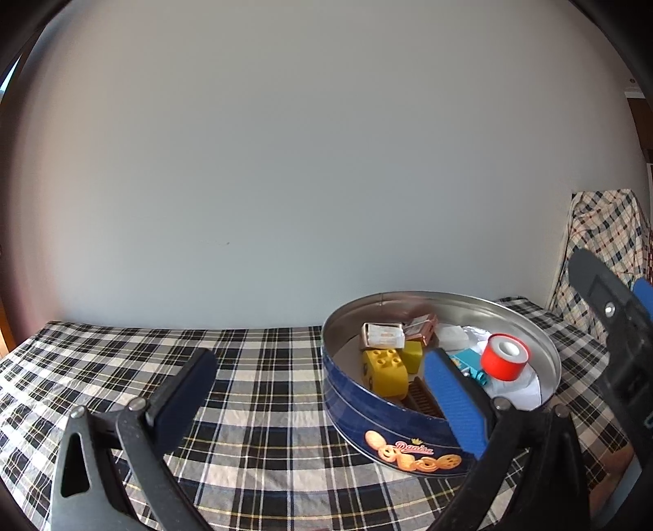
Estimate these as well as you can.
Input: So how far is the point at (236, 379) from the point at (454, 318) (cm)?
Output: 31.9
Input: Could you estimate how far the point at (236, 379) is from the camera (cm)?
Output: 26.8
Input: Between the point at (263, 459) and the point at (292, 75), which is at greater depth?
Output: point at (292, 75)
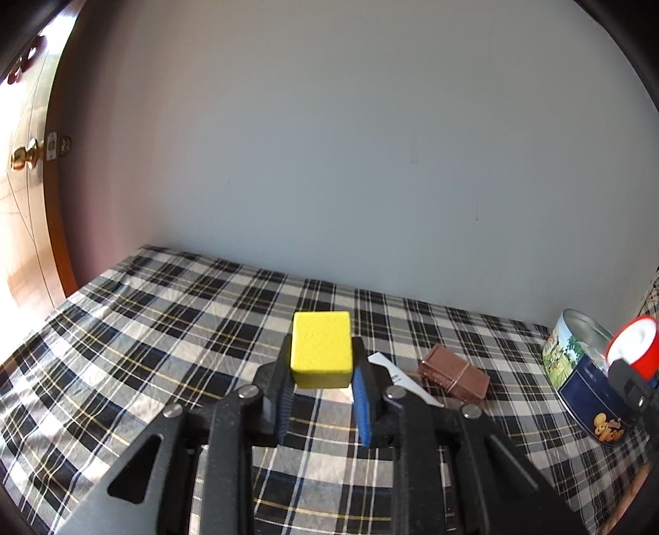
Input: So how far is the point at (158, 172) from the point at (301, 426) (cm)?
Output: 42.3
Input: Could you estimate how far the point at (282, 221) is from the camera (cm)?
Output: 34.4
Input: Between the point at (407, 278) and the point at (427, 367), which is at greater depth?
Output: point at (407, 278)
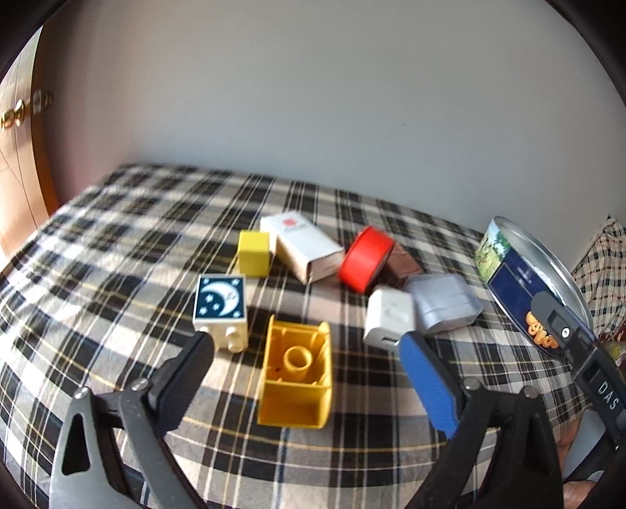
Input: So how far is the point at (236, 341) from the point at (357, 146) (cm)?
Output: 34.3
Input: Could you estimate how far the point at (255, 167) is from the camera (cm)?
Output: 37.5
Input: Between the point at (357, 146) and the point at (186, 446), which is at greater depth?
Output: point at (357, 146)
